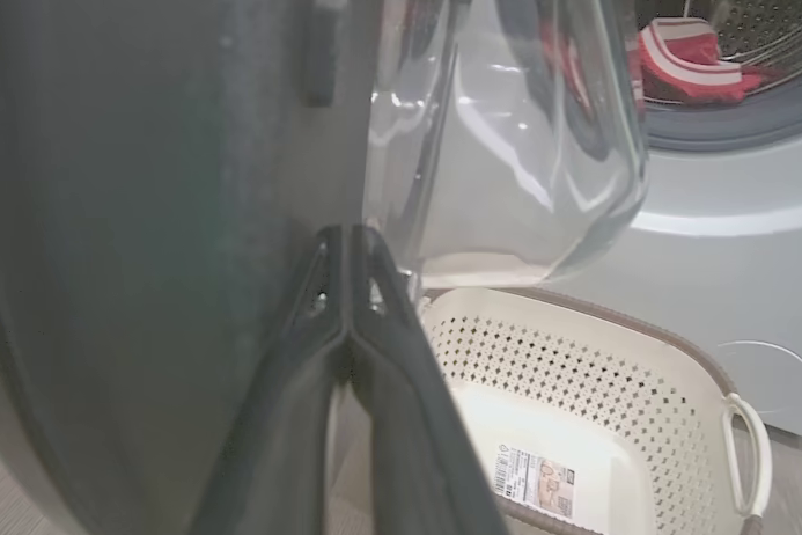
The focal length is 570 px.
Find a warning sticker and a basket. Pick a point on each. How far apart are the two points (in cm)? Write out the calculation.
Warning sticker: at (532, 481), depth: about 60.4 cm
Basket: at (600, 405), depth: about 64.7 cm
Difference across the image: about 11.1 cm
Depth difference = 64.7 - 60.4 = 4.3 cm
Straight-line distance = sqrt(difference across the image^2 + depth difference^2) = sqrt(11.1^2 + 4.3^2) = 11.9 cm
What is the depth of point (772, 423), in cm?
64.9
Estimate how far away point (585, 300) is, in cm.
60.1
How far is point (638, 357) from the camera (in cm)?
59.9
